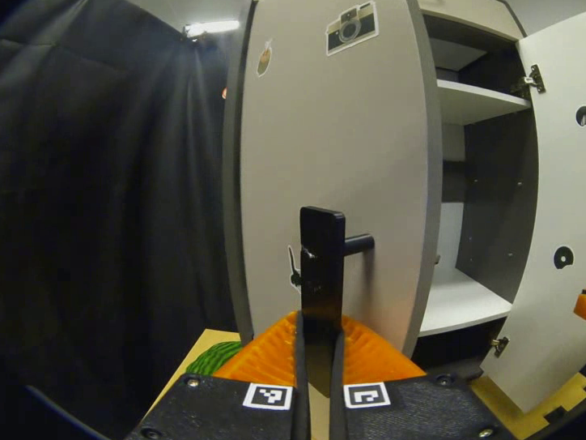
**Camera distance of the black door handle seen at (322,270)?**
~4.5in

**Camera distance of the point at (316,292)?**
~4.7in

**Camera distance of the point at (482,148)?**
~16.9in

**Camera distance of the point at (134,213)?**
~24.1in

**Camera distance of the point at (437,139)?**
~3.4in

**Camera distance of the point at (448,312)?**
~14.4in

